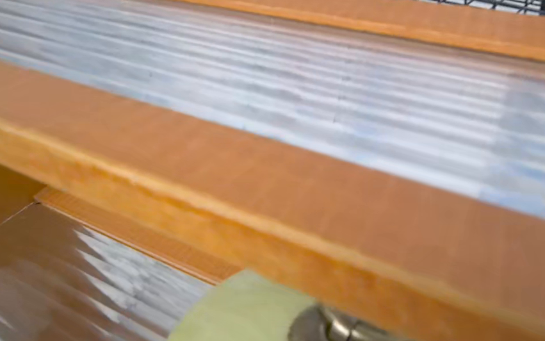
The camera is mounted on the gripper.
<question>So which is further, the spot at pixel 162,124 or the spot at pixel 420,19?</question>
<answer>My answer is the spot at pixel 420,19.</answer>
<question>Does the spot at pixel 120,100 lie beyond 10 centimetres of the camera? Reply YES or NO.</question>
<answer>NO</answer>
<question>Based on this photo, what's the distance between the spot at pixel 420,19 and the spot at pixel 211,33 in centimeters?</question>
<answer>Roughly 6.0 centimetres in a straight line.</answer>
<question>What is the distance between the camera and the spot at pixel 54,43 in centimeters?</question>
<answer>Roughly 12.3 centimetres.</answer>
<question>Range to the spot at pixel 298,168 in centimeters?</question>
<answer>I'd say 6.3 centimetres.</answer>
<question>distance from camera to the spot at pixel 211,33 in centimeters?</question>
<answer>I'd estimate 12.7 centimetres.</answer>
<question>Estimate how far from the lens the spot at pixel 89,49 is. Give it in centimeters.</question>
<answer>I'd estimate 11.9 centimetres.</answer>
